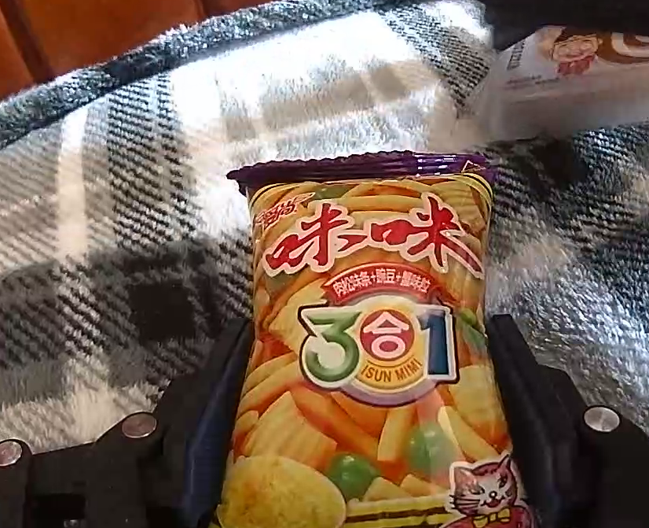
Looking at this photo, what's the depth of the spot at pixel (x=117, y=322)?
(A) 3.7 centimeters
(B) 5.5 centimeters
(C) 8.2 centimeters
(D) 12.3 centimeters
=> D
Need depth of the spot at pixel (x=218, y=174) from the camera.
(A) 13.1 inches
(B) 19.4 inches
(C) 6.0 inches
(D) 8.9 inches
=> C
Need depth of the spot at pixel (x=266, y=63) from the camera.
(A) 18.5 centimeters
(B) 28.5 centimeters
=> A
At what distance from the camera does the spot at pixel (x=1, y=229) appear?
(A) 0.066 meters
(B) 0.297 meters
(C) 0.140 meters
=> C
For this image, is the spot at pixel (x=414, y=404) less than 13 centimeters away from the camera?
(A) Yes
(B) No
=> A
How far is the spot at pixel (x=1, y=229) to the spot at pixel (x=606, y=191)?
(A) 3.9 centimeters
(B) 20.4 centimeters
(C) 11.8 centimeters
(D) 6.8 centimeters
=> B
